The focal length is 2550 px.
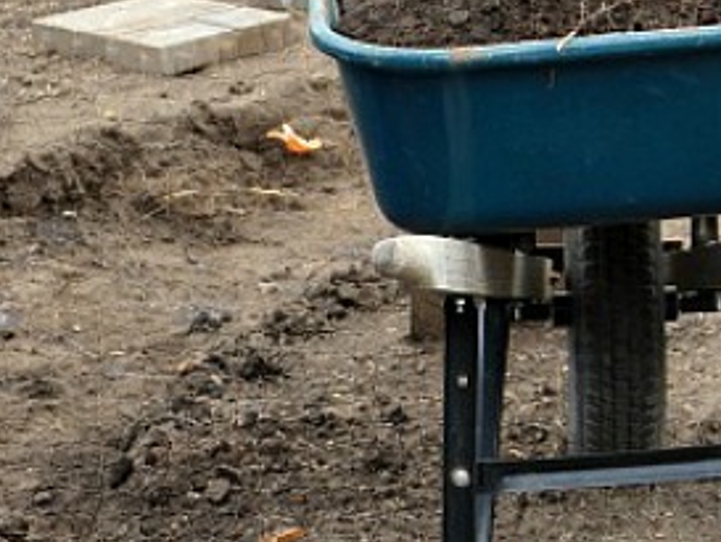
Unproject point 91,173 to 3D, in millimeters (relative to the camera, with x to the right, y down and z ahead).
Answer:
(-645, -235, 6092)

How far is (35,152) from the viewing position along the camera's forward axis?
6066 millimetres

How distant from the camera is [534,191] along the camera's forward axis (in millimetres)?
3518

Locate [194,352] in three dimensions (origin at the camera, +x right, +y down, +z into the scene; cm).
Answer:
(-34, 17, 521)

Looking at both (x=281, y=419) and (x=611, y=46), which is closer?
(x=611, y=46)

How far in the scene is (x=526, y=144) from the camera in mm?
3493

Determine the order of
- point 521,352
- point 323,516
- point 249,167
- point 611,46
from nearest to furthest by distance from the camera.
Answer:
point 611,46
point 323,516
point 521,352
point 249,167

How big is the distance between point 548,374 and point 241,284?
924mm

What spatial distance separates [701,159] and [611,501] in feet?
3.18

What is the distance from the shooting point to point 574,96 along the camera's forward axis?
345cm

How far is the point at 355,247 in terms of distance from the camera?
5862 millimetres

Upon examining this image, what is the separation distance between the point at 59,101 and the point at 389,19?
2850 millimetres

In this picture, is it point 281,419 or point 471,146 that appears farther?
point 281,419

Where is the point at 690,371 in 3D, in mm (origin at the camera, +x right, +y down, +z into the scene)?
(626, 192, 4915)

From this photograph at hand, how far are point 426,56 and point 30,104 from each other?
3.25 metres

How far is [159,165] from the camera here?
6.19 m

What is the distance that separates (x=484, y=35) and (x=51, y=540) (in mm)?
1251

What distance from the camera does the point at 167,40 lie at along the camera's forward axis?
676 centimetres

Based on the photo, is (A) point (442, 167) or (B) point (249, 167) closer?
(A) point (442, 167)

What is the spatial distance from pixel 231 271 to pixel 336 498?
4.67 ft

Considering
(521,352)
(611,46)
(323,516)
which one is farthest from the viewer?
(521,352)

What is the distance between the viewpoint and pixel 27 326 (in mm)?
5349

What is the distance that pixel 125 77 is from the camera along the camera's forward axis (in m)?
6.74
